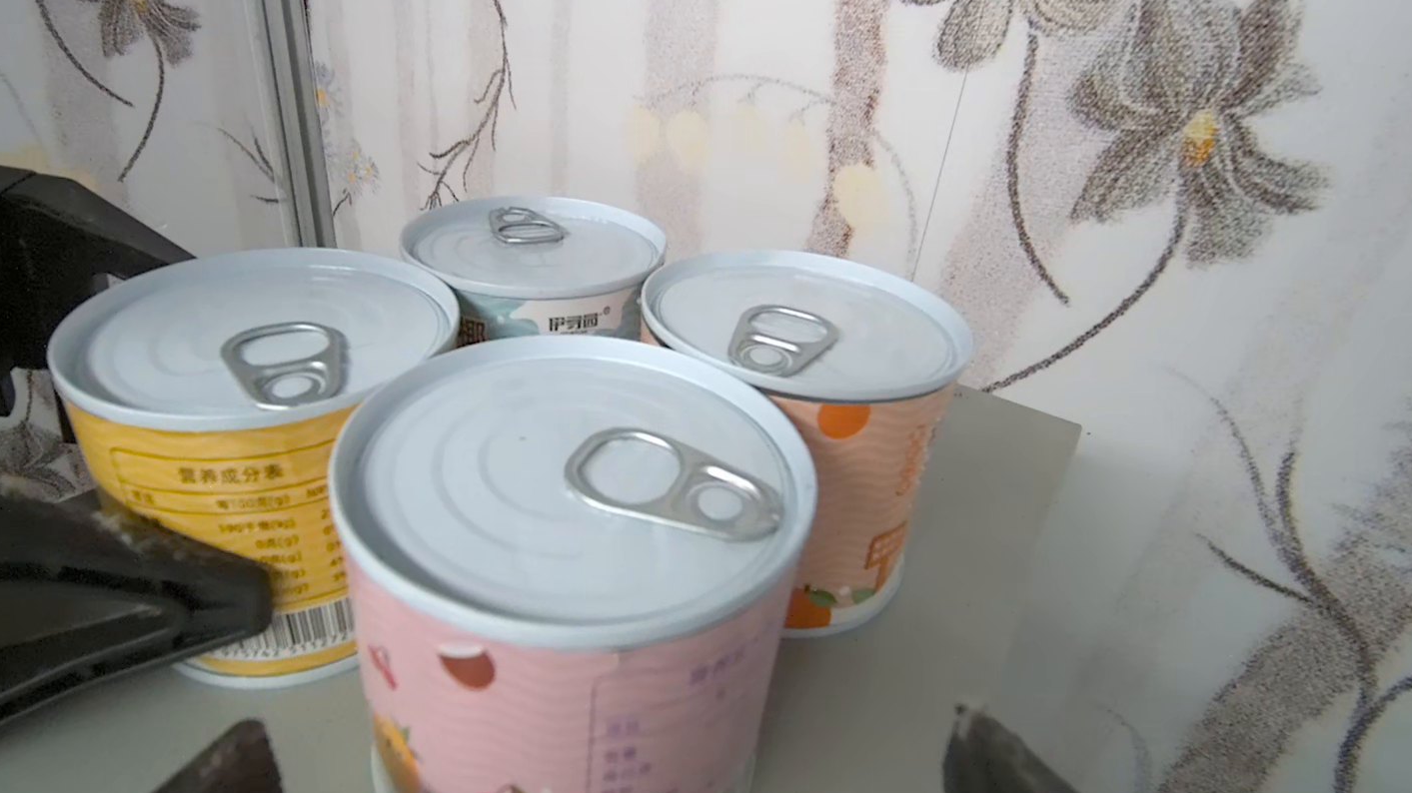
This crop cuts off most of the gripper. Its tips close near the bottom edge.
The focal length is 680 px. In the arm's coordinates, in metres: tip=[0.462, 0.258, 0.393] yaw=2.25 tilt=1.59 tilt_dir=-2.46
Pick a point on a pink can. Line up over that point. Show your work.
Pink can: at (576, 492)
Going straight down, the gripper lands at: (603, 762)
Gap right in the image ≈ -0.006 m
Gap up in the image ≈ 0.020 m
Image right, in the arm's axes = (cos(yaw), sin(yaw)) = (cos(2.25), sin(2.25)) = (-0.628, 0.778)
Image up, in the arm's axes = (-sin(yaw), cos(yaw)) = (-0.778, -0.628)
Move = gap right × image right + gap up × image up = -0.006 × (-0.628, 0.778) + 0.020 × (-0.778, -0.628) = (-0.012, -0.017) m
New position = tip + move = (0.462, 0.258) + (-0.012, -0.017) = (0.450, 0.241) m
Distance to move = √((-0.012)² + (-0.017)²) = 0.021 m
Lined up already (within 0.02 m)? 0.021 ≥ 0.02, so no
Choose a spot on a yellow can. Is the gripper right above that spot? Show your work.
Yellow can: at (216, 364)
Going straight down, the gripper lands at: (603, 762)
Gap right in the image ≈ -0.077 m
Gap up in the image ≈ 0.057 m
Image right, in the arm's axes = (cos(yaw), sin(yaw)) = (cos(2.25), sin(2.25)) = (-0.628, 0.778)
Image up, in the arm's axes = (-sin(yaw), cos(yaw)) = (-0.778, -0.628)
Move = gap right × image right + gap up × image up = -0.077 × (-0.628, 0.778) + 0.057 × (-0.778, -0.628) = (0.004, -0.096) m
New position = tip + move = (0.462, 0.258) + (0.004, -0.096) = (0.466, 0.162) m
Distance to move = √(0.004² + (-0.096)²) = 0.096 m
Lined up (within 0.02 m)? 0.096 ≥ 0.02, so no
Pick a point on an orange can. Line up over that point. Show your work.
Orange can: at (841, 339)
Going straight down, the gripper lands at: (603, 762)
Gap right in the image ≈ 0.050 m
Gap up in the image ≈ 0.074 m
Image right, in the arm's axes = (cos(yaw), sin(yaw)) = (cos(2.25), sin(2.25)) = (-0.628, 0.778)
Image up, in the arm's axes = (-sin(yaw), cos(yaw)) = (-0.778, -0.628)
Move = gap right × image right + gap up × image up = 0.050 × (-0.628, 0.778) + 0.074 × (-0.778, -0.628) = (-0.089, -0.008) m
New position = tip + move = (0.462, 0.258) + (-0.089, -0.008) = (0.373, 0.250) m
Distance to move = √((-0.089)² + (-0.008)²) = 0.089 m
Lined up already (within 0.02 m)? 0.089 ≥ 0.02, so no
